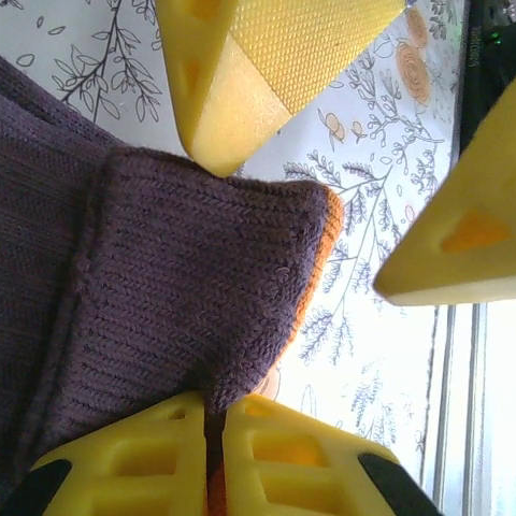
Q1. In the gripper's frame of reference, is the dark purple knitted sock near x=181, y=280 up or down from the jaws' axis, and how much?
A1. up by 2.9 cm

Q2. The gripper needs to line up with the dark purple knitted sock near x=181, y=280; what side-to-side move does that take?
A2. left by 0.7 cm

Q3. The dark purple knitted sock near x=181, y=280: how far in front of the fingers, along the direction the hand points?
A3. approximately 0.8 cm

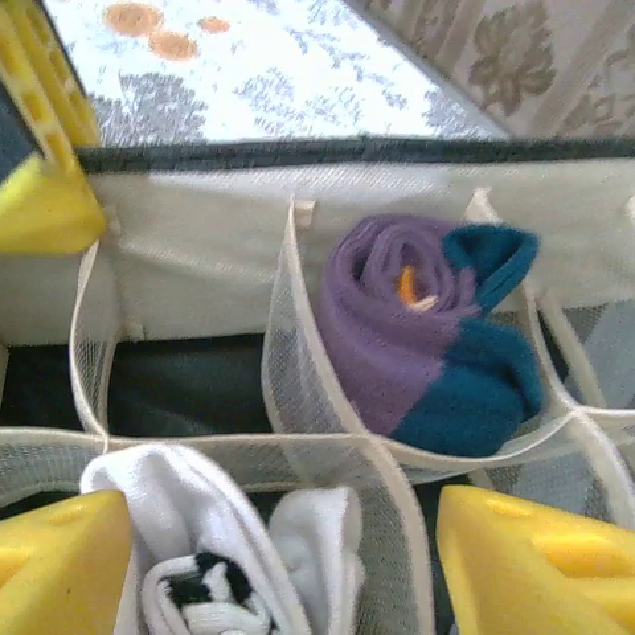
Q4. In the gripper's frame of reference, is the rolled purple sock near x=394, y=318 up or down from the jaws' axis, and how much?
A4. up by 1.6 cm

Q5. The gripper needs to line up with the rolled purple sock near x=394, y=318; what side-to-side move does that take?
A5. right by 2.9 cm

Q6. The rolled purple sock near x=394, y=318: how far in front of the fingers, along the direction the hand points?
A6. approximately 5.0 cm

